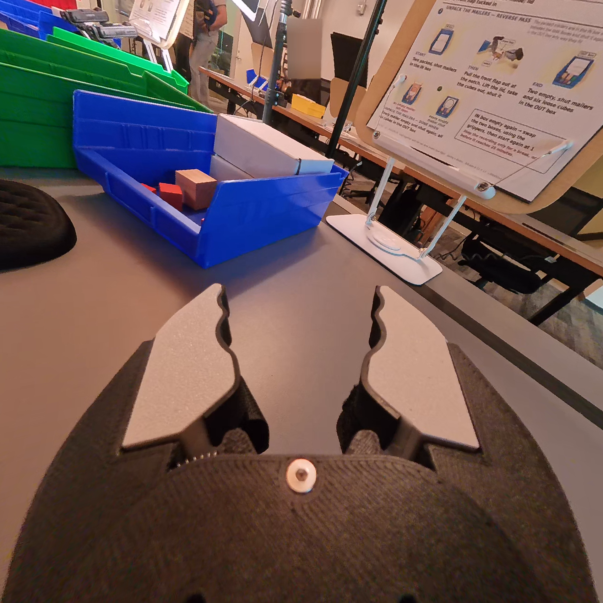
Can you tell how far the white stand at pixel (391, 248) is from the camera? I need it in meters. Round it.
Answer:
0.49 meters.
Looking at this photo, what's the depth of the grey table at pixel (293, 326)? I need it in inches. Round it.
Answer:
10 inches.
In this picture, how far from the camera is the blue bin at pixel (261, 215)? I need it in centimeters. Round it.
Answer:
29 centimeters.
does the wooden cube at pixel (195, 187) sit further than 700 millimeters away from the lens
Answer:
No.
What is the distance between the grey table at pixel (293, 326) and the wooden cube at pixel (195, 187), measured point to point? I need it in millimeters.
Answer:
238 millimeters.
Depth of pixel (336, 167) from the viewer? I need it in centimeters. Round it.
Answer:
42 centimeters.
